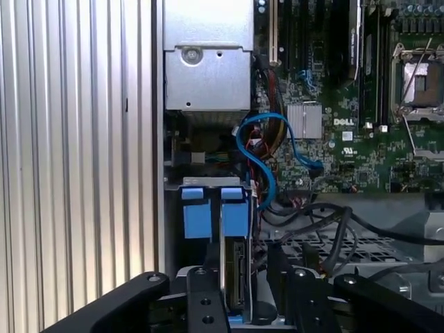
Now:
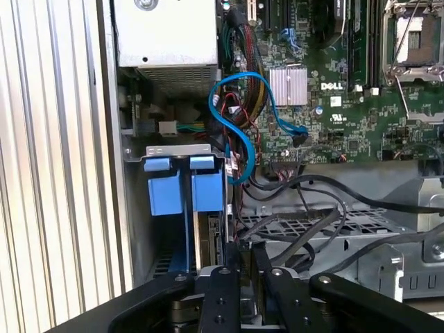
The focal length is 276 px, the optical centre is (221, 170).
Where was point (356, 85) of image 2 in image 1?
[367, 122]
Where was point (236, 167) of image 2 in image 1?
[255, 195]
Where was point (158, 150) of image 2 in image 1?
[194, 180]
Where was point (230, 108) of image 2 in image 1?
[251, 140]
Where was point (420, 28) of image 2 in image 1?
[425, 73]
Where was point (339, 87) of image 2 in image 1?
[351, 123]
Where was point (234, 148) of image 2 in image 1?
[254, 177]
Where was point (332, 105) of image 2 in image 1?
[344, 139]
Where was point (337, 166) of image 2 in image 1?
[347, 196]
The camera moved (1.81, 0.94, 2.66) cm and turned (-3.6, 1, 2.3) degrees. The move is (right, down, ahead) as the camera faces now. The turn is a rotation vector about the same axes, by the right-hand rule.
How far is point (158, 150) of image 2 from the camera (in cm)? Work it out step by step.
Match in image 1: (194, 180)
Lens distortion: small
Corrected for the turn = (194, 180) rotated by (3.6, -1, -2.3) degrees = (189, 164)
Disparity in x = 189 - 158 = 31 px
Pixels from centre = 189 - 221 = -32 px
Depth = (focal length * move right - pixels from centre * move ahead) / disparity = (276 * 1.81 - (-32) * 2.66) / 31 = (499.56 - (-85.12)) / 31 = 584.68 / 31 = 18.9 cm
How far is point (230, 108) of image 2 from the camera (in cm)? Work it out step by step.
Match in image 1: (251, 140)
Lens distortion: small
Corrected for the turn = (251, 140) rotated by (3.6, -1, -2.3) degrees = (245, 121)
Disparity in x = 245 - 230 = 15 px
Pixels from centre = 245 - 221 = 24 px
Depth = (focal length * move right - pixels from centre * move ahead) / disparity = (276 * 1.81 - 24 * 2.66) / 15 = (499.56 - 63.84) / 15 = 435.72 / 15 = 29.0 cm
